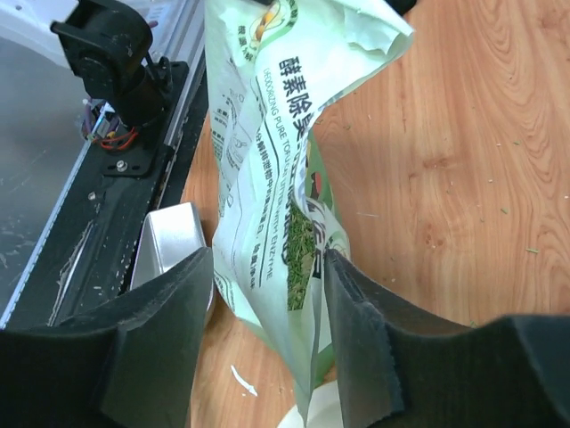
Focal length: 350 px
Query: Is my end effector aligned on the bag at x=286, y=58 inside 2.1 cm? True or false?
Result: False.
